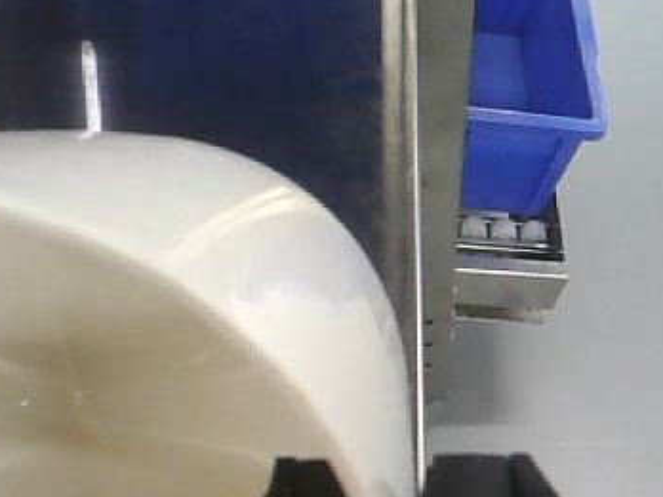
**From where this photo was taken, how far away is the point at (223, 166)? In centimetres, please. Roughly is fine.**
14cm.

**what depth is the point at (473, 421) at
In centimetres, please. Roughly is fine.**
125cm.

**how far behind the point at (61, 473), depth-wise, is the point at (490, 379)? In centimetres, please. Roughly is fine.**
112cm.

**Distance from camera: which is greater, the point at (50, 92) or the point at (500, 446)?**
The point at (500, 446).

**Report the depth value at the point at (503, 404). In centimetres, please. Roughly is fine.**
127cm.

